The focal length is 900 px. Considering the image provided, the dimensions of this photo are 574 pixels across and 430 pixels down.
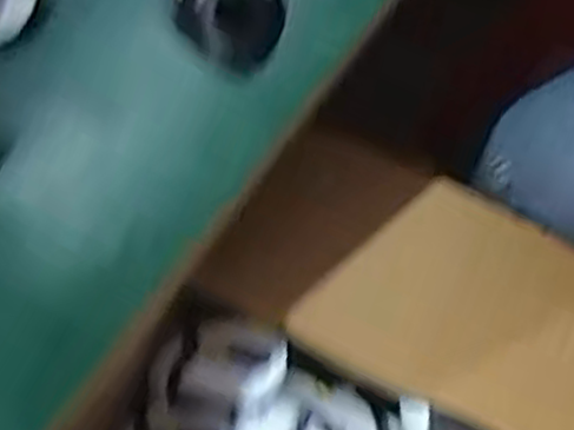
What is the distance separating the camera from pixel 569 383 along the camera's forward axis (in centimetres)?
64.9

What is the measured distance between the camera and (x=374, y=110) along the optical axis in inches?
30.99

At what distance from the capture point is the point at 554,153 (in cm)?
67.8

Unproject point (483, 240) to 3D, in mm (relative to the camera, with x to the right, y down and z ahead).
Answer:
(158, 21, 717)

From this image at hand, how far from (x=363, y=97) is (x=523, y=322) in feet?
0.79

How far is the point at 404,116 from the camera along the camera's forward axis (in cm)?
80.4

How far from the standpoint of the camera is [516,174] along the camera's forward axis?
71.4 cm

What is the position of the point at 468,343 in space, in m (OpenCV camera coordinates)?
(0.139, 0.098, 0.677)

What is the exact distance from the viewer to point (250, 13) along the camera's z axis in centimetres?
54.3

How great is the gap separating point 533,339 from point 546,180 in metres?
0.12

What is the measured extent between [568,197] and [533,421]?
17.1cm

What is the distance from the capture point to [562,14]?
0.84 meters

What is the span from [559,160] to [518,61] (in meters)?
0.20

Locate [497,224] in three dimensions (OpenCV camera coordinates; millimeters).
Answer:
(170, 8, 719)

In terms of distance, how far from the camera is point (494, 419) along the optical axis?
2.082 feet

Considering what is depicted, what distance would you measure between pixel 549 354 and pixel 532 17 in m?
0.33

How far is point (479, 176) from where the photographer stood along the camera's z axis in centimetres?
74.0
